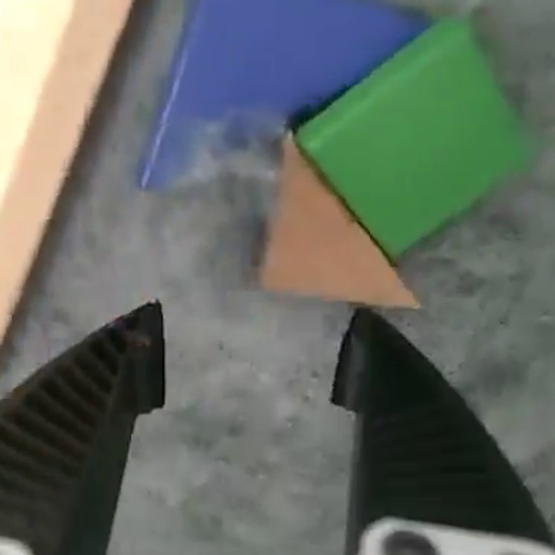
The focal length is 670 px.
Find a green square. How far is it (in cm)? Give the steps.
Location: (415, 133)
Endpoints: (339, 199), (495, 82)
Apparent span = √((495 - 339)² + (199 - 82)²) = 195 px
True span ≈ 3.6 cm
Distance = focal length × true span / apparent span = 670 × 3.6 / 195 = 12.4 cm
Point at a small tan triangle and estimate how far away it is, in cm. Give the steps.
Location: (323, 246)
Endpoints: (268, 288), (354, 220)
Apparent span = √((354 - 268)² + (288 - 220)²) = 110 px
True span ≈ 2.3 cm
Distance = focal length × true span / apparent span = 670 × 2.3 / 110 = 14.0 cm
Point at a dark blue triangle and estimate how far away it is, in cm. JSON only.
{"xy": [285, 46], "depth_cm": 12.6}
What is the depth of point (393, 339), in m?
0.12
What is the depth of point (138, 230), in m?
0.14
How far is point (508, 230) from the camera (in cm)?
14.7
